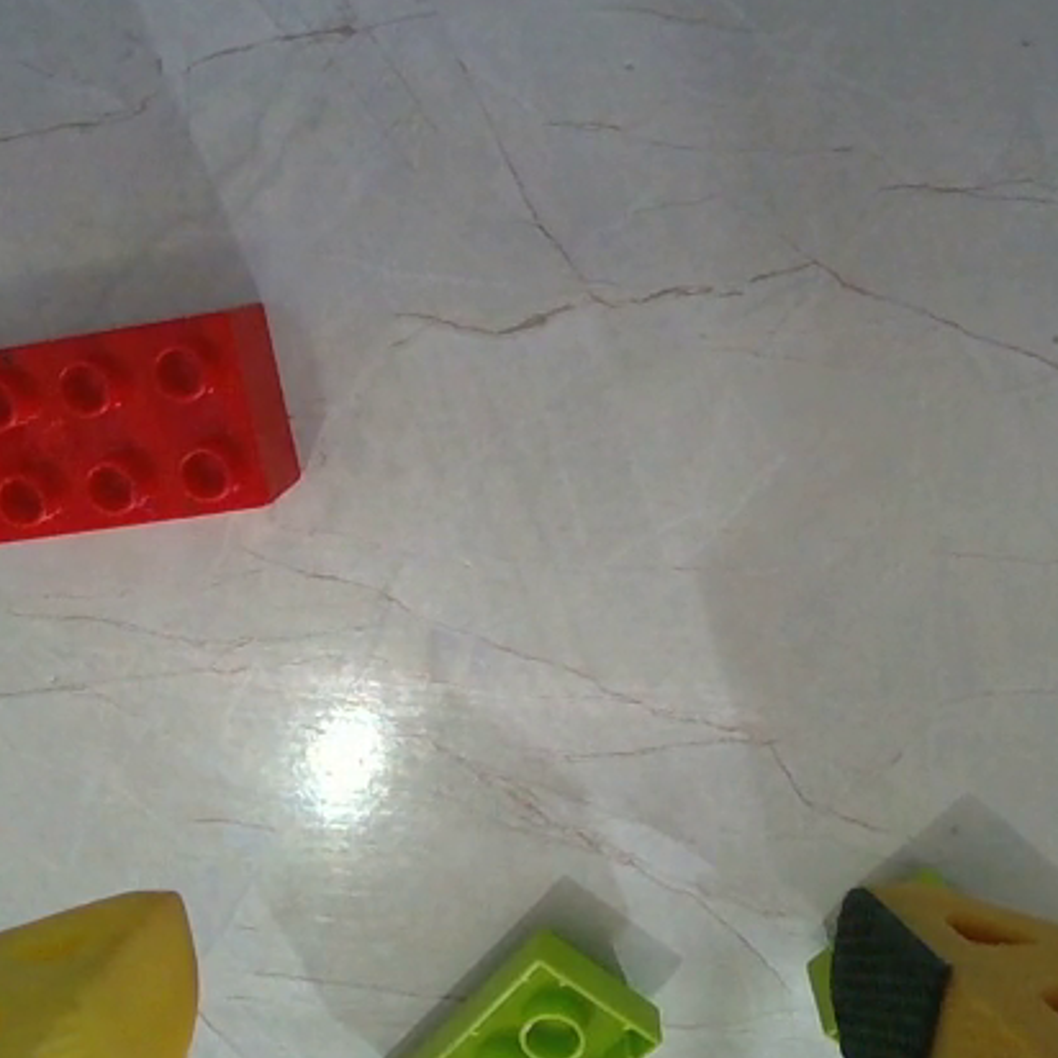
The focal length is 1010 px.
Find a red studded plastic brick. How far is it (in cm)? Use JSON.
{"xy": [137, 424], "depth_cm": 16.1}
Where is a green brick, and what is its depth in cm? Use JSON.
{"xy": [553, 1028], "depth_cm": 20.6}
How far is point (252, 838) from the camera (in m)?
0.208
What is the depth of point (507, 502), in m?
0.180
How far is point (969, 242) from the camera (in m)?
0.159
